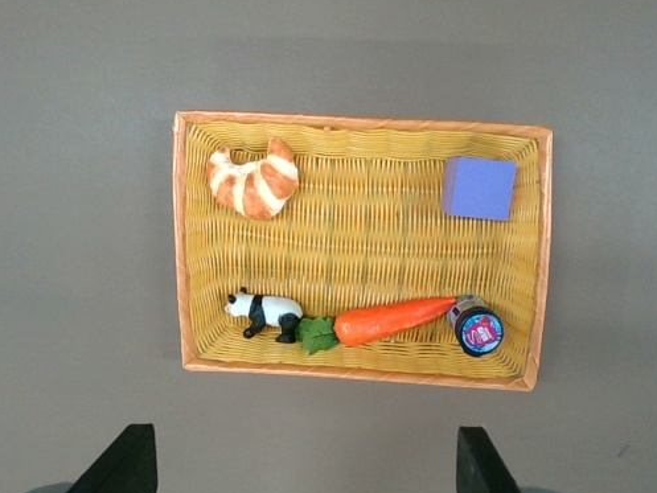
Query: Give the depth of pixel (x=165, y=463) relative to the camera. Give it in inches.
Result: It's 26 inches away.
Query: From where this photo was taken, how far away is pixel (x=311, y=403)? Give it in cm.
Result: That's 64 centimeters.
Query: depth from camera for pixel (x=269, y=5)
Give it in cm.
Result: Depth: 58 centimeters.
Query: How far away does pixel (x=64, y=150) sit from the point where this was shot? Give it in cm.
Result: Estimated at 62 centimeters.
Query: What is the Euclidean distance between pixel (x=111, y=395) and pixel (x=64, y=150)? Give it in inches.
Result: The distance is about 12 inches.
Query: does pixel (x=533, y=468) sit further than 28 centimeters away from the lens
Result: Yes.
